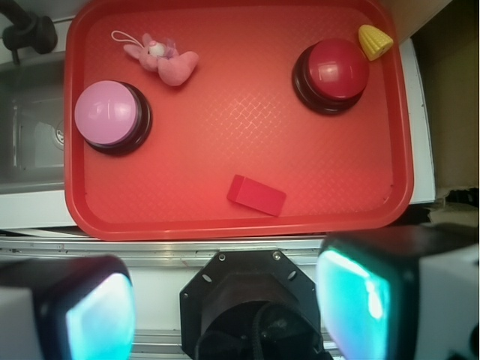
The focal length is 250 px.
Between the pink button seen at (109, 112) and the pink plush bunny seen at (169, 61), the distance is 8.5 cm.
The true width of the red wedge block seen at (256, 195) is 3.1 cm.
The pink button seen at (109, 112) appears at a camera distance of 26.1 cm.
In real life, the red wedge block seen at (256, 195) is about 6.5 cm long.
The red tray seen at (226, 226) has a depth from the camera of 28.5 cm.
